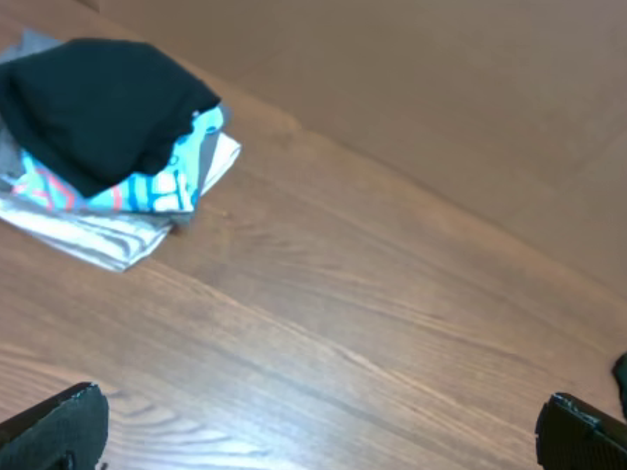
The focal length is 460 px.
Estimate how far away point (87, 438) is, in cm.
8.9
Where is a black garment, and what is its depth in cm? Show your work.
Location: (97, 100)
Edge pixels: (39, 53), (168, 161)
Apparent span = √((168 − 39)² + (161 − 53)²) = 168 px
Real span ≈ 19.2 cm
Distance from the camera = focal length × real span ÷ apparent span = 460 × 19.2 ÷ 168 = 52.6 cm
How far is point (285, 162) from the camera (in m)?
0.76
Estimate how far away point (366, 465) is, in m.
0.57
